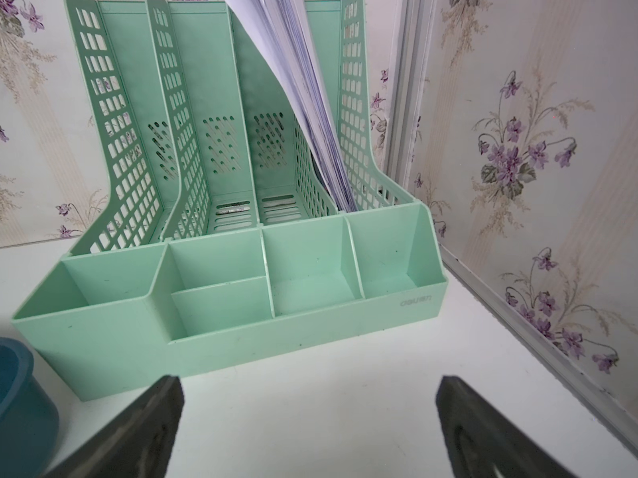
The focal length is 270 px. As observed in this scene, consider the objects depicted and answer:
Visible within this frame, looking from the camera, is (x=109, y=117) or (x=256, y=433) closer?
(x=256, y=433)

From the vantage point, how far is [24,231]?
0.424 m

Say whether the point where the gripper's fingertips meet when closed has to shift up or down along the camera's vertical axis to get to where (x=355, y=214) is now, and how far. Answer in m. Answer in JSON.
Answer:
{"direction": "up", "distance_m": 0.072}

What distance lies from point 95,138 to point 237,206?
0.772 feet

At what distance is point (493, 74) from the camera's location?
0.348 metres

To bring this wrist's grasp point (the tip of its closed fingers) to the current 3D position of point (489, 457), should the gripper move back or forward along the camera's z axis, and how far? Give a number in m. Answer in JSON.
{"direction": "back", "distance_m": 0.020}

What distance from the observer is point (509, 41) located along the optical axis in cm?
32.3

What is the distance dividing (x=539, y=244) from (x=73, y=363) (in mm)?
456

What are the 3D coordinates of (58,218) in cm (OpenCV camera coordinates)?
(-44.7, -3.3, 43.0)

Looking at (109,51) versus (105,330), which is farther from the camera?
(109,51)

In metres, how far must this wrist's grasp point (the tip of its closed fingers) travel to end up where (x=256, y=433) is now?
0.133

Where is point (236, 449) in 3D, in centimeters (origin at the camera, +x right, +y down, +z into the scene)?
(-5.8, 13.7, 18.3)

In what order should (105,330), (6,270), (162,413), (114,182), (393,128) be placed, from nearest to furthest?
(162,413), (105,330), (114,182), (6,270), (393,128)

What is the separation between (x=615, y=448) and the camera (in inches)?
7.75

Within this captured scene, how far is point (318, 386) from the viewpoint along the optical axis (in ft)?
0.728

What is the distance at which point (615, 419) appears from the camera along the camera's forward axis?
0.869 ft

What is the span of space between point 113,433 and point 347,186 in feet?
0.897

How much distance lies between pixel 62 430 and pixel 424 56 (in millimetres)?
604

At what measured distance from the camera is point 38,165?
39.0 centimetres

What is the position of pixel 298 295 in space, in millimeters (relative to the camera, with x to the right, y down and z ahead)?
(-21, 53, 268)

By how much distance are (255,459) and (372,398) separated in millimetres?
95

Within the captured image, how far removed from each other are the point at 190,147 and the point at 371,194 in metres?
0.269

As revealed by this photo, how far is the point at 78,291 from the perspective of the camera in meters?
0.218

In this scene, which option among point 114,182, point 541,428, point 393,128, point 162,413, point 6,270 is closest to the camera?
point 162,413

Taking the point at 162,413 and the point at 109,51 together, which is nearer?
the point at 162,413

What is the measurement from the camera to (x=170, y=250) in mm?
224

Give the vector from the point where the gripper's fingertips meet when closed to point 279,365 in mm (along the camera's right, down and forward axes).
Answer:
(-30, 54, 141)
